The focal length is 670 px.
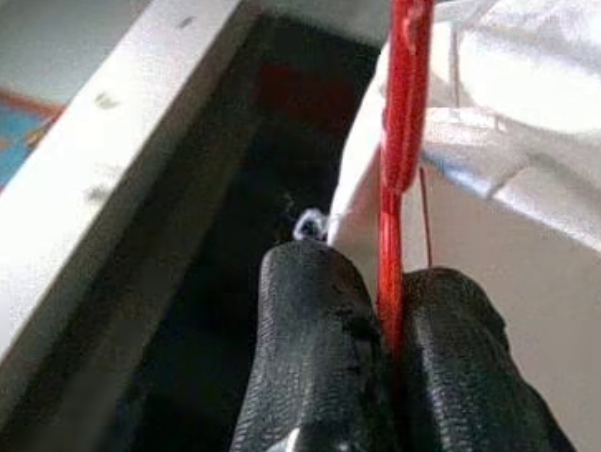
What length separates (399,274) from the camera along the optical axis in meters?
0.08

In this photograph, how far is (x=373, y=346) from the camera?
69 mm

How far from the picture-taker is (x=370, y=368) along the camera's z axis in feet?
0.21

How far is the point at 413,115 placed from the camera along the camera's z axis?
7.6 centimetres

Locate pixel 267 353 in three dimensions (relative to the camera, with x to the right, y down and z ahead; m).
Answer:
(-0.003, 0.013, 0.071)

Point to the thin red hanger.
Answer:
[413,40]

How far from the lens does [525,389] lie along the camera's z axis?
0.215 feet

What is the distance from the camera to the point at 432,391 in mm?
65

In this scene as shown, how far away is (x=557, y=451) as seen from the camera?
6.2cm

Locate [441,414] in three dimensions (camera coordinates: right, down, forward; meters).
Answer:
(0.014, 0.018, 0.063)

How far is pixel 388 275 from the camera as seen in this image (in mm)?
81
